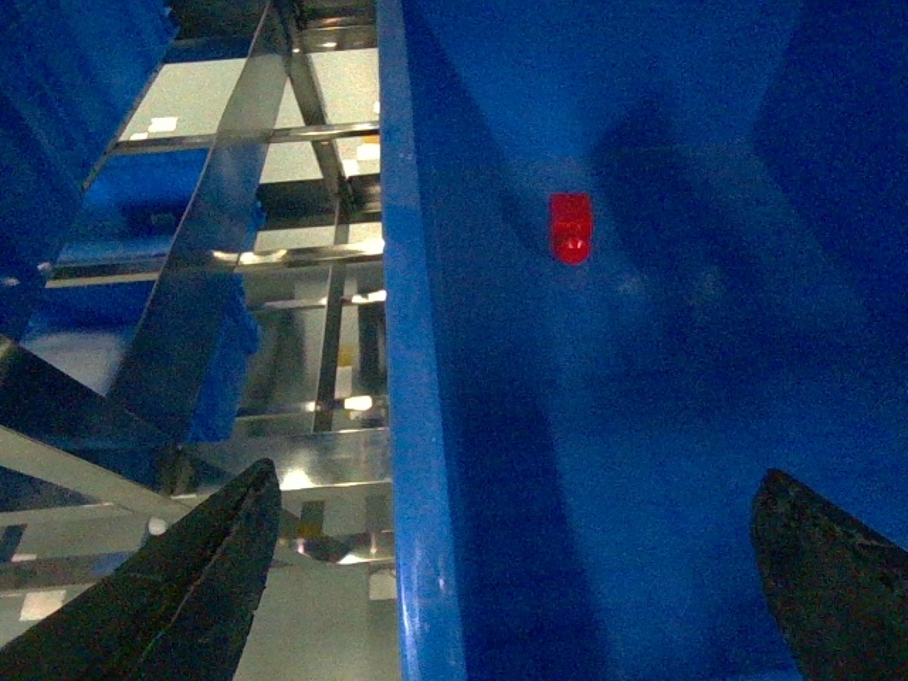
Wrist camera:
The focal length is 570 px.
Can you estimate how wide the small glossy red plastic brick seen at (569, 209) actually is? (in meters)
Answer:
Approximately 0.033 m.
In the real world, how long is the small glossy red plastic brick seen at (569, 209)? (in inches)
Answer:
2.3 in end to end.
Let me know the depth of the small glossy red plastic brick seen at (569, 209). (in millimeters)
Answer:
I'd estimate 460 mm.
